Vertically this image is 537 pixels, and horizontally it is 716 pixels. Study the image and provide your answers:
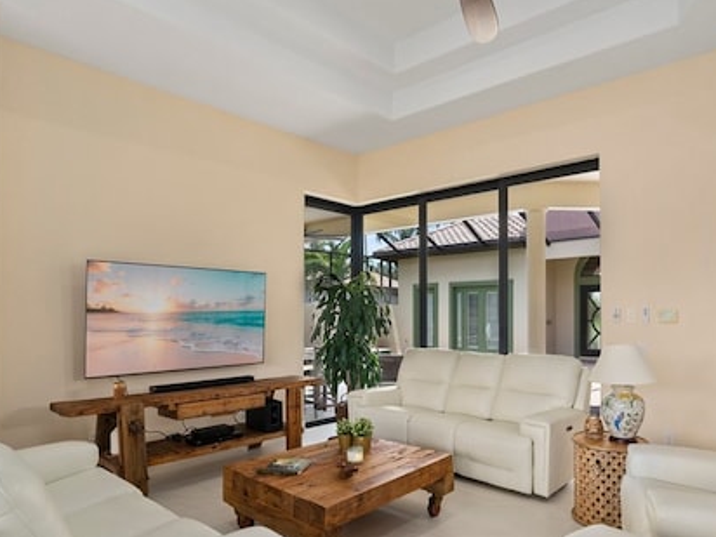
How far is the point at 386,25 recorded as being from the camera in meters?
4.04

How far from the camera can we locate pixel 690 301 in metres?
3.39

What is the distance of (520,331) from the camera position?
6.28 meters

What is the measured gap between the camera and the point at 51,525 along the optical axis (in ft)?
4.18

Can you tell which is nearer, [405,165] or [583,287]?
[405,165]

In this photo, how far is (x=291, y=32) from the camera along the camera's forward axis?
12.8 ft

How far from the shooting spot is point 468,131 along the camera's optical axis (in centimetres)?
492

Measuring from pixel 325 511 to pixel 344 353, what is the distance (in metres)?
2.76

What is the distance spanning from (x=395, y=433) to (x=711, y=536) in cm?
253

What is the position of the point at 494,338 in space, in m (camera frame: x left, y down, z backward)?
(-1.95, 1.00, -6.71)

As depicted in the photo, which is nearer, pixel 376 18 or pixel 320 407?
pixel 376 18

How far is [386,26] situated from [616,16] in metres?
1.70

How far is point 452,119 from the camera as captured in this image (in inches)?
190

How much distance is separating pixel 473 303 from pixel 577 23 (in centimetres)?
410

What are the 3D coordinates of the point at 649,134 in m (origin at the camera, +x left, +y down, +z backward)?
(-2.28, -1.04, -3.70)

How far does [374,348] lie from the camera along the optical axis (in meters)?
5.23

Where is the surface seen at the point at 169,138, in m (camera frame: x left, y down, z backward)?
(1.57, -1.09, -4.46)

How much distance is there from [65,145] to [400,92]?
9.19 ft

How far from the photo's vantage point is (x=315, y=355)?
214 inches

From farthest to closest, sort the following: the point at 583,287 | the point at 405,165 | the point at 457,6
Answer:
the point at 583,287, the point at 405,165, the point at 457,6

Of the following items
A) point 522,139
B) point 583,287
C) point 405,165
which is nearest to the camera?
point 522,139

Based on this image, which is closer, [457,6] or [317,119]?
[457,6]

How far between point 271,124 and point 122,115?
1342 millimetres
